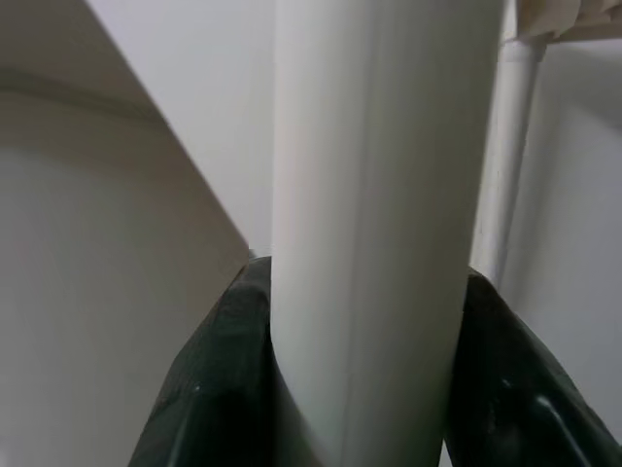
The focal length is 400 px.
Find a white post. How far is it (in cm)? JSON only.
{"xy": [357, 379], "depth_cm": 5.7}
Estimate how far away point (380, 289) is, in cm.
5.5
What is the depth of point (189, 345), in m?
0.06
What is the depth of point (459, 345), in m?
0.07
